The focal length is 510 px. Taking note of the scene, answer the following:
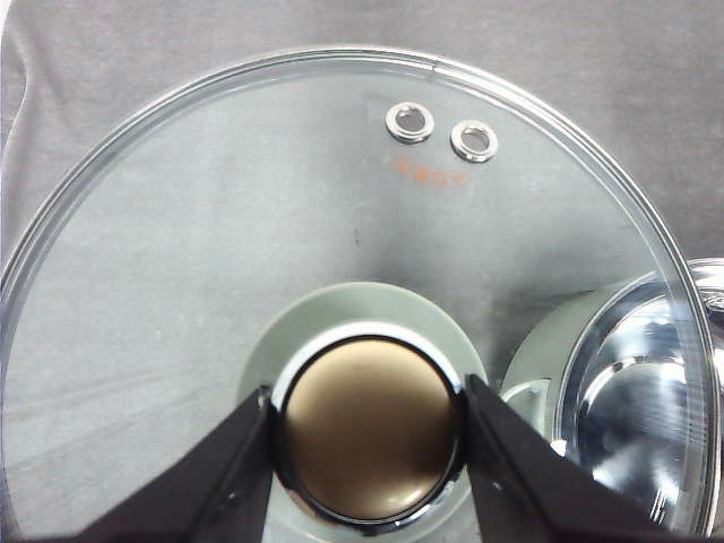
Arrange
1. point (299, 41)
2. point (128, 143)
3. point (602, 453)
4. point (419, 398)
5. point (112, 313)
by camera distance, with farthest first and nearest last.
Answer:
1. point (299, 41)
2. point (112, 313)
3. point (602, 453)
4. point (128, 143)
5. point (419, 398)

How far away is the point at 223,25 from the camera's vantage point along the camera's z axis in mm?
529

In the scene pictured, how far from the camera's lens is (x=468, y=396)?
11.4 cm

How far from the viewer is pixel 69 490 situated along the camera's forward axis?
40.3 centimetres

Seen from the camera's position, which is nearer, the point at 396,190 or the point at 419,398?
the point at 419,398

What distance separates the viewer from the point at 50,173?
47.7cm

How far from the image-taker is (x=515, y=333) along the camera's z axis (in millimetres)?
452

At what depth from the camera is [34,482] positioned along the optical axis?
400 mm

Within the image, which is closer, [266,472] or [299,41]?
[266,472]

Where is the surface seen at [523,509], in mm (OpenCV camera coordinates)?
(24, 39, 83)

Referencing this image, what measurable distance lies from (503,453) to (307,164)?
42.3 cm

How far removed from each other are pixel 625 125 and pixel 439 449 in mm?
502

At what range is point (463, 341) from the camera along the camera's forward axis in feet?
0.47

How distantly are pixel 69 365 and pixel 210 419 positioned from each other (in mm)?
128

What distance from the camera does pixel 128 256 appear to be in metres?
0.46

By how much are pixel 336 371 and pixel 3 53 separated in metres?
0.59

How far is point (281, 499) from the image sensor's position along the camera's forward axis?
0.409 ft

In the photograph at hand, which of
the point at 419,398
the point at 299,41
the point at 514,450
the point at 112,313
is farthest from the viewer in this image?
the point at 299,41

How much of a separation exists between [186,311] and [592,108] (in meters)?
0.44

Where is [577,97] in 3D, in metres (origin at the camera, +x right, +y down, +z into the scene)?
(0.203, -0.175, 0.521)

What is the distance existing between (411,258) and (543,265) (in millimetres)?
120

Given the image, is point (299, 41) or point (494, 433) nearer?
point (494, 433)

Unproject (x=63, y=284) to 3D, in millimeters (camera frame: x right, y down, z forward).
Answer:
(-272, 12, 450)
